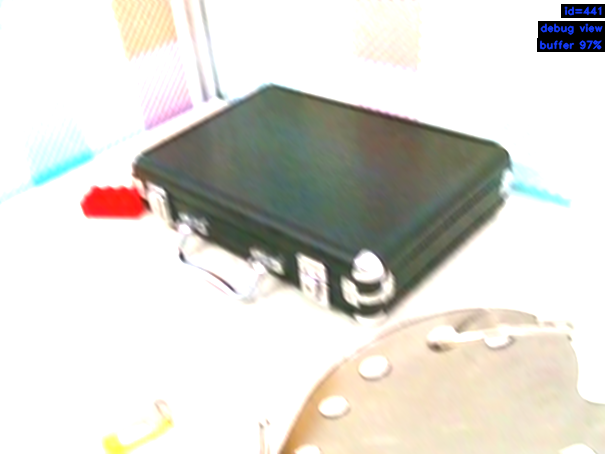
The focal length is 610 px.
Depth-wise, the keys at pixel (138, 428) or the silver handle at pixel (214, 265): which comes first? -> the keys
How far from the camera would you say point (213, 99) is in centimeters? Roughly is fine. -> around 89 cm
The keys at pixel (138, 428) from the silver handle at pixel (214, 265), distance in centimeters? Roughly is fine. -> around 18 cm
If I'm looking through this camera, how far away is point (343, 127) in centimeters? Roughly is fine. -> around 59 cm
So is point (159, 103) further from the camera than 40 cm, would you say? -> yes
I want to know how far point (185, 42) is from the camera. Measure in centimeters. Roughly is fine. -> around 85 cm
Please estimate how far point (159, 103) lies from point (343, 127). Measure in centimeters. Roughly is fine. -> around 37 cm
